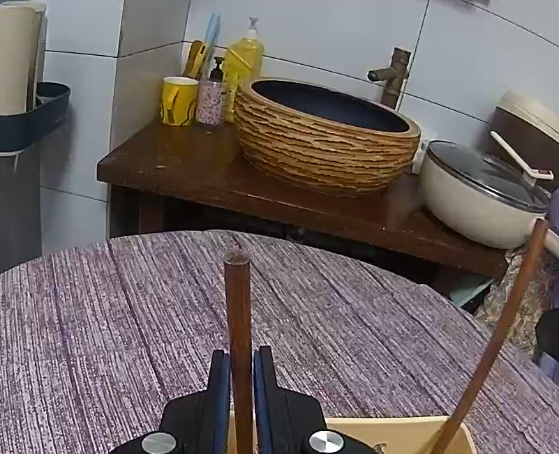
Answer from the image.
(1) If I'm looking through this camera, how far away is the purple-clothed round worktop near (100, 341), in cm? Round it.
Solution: 37 cm
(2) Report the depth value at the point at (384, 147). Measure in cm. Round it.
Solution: 72 cm
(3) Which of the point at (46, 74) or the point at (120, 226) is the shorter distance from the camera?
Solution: the point at (46, 74)
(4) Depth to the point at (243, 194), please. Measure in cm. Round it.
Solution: 73 cm
